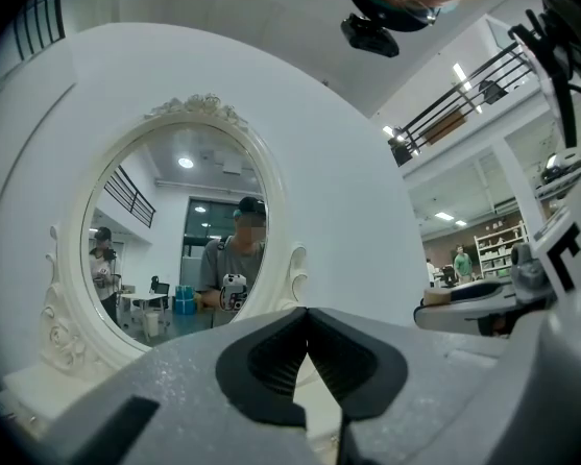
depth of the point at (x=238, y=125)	39.3 cm.
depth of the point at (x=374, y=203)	59.1 cm.
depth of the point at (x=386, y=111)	312.3 cm.
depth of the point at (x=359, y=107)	340.3 cm.
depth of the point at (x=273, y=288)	30.7 cm.
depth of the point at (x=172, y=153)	36.8 cm.
